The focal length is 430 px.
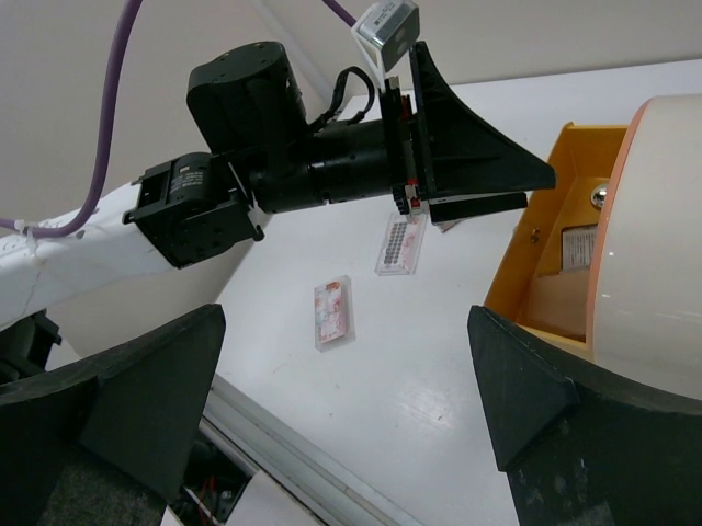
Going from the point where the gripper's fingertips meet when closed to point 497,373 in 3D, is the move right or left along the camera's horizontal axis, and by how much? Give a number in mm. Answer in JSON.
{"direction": "right", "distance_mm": 43}

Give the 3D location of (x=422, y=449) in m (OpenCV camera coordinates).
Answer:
(0.072, 0.222, 0.500)

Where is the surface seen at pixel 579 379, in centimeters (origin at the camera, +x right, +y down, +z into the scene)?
(4.2, 2.3, 8.2)

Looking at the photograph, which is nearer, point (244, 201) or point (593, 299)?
point (593, 299)

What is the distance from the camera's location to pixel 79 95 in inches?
27.90

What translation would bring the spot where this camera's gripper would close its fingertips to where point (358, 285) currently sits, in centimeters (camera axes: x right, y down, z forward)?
(0.2, 2.2, 54.8)

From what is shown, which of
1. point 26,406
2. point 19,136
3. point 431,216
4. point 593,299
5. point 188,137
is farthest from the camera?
point 188,137

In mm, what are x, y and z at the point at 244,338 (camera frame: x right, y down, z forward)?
(-211, 142, 777)

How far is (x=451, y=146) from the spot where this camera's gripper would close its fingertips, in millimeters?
164

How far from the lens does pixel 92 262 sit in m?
0.32

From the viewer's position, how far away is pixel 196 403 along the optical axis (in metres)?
0.13

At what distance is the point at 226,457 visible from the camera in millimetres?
638

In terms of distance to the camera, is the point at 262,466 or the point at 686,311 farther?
the point at 262,466

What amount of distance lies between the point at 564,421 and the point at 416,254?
0.59m

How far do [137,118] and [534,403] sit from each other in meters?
0.86

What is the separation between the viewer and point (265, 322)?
0.77 m

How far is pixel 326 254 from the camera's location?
30.65 inches

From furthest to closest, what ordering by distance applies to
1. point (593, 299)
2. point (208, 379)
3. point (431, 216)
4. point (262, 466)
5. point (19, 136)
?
point (19, 136), point (262, 466), point (431, 216), point (593, 299), point (208, 379)

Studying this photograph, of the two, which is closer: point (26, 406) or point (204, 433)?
point (26, 406)

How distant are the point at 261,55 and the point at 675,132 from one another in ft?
0.87

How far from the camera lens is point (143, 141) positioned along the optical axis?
78.9 centimetres

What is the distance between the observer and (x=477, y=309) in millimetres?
140

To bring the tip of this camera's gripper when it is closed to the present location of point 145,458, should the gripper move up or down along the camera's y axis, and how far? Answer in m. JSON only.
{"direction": "down", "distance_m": 0.026}

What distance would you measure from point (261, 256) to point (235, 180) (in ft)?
1.94

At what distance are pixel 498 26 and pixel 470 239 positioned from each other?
0.37 m

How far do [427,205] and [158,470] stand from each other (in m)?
0.23

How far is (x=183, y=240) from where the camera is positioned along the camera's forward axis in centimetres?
31.6
